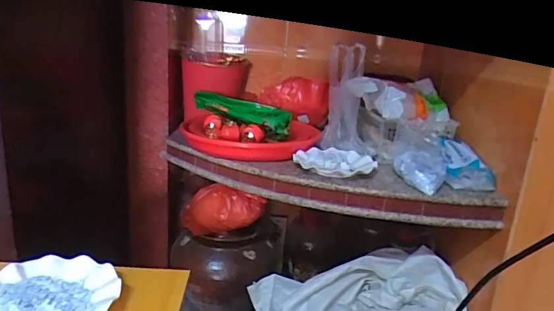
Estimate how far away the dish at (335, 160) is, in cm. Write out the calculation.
Endpoints: (292, 157), (377, 166)
Real size ≈ 19.4 cm
Apparent size = sqrt((377 - 292)^2 + (166 - 157)^2) = 85 px
Focal length ≈ 420 px
Distance from the camera = focal length * real size / apparent size = 420 * 19.4 / 85 = 95.9 cm
